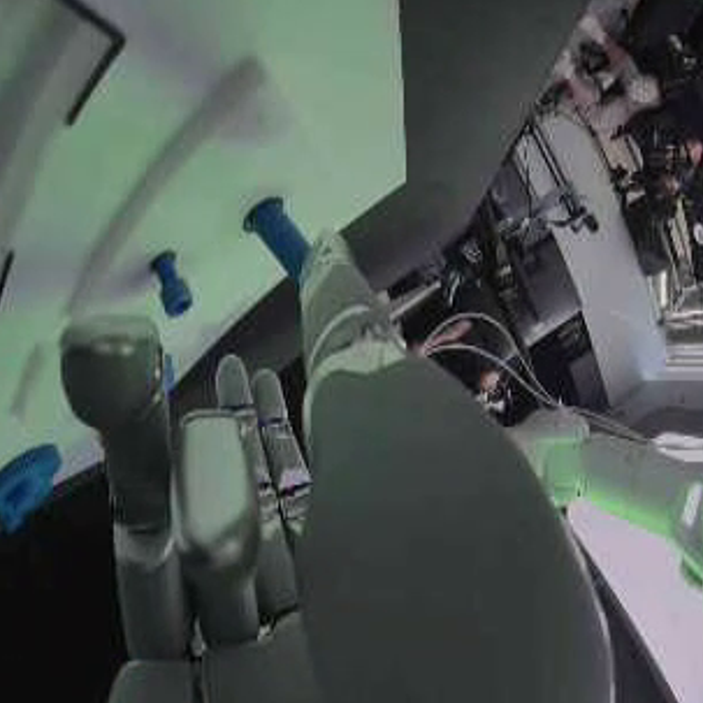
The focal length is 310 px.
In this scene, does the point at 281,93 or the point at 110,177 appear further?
the point at 281,93

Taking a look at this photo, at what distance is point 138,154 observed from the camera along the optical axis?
3.07 inches

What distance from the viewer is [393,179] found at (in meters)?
0.22

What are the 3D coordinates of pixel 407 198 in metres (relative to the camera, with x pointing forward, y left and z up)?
(0.274, -0.049, 0.112)

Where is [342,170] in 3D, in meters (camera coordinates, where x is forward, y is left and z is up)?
(0.170, 0.005, 0.083)

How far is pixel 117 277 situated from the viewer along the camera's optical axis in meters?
0.11

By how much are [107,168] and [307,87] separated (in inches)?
2.78

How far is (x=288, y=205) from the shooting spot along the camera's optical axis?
0.16 m

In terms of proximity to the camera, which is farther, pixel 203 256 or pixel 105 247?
pixel 203 256

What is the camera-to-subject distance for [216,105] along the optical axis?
85 mm

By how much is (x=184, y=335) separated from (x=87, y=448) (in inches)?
6.27

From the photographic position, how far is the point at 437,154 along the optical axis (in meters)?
0.22

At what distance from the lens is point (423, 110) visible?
0.528 ft

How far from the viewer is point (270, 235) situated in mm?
140

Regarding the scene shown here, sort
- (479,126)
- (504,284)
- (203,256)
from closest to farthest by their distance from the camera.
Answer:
1. (203,256)
2. (479,126)
3. (504,284)

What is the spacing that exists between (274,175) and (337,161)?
4.1cm

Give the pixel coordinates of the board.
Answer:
[163, 80]
